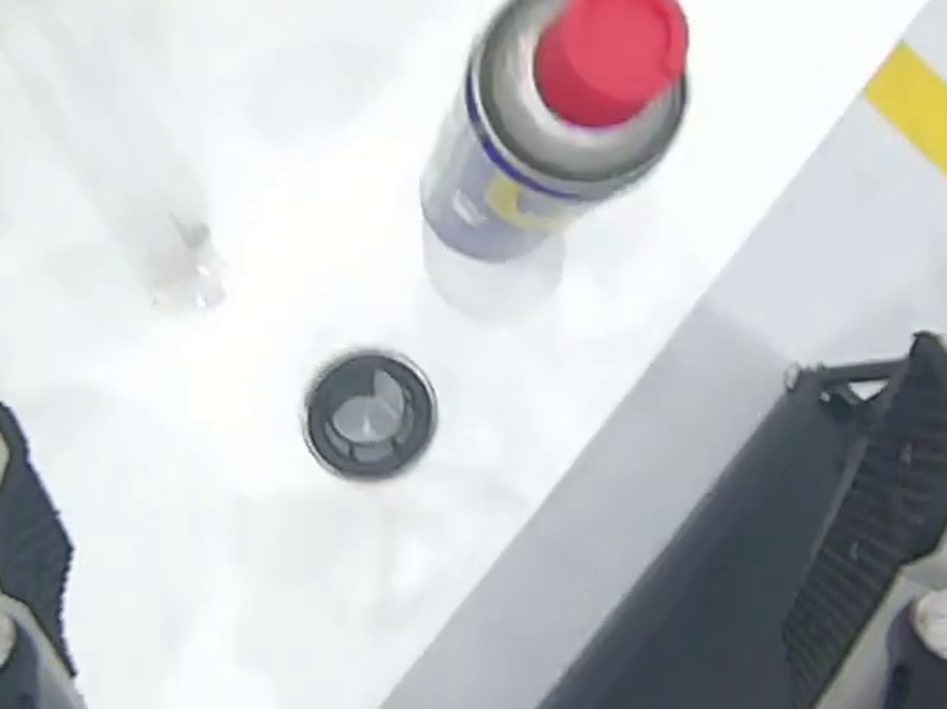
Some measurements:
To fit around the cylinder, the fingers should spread 5.5 centimeters.
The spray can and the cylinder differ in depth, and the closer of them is the spray can.
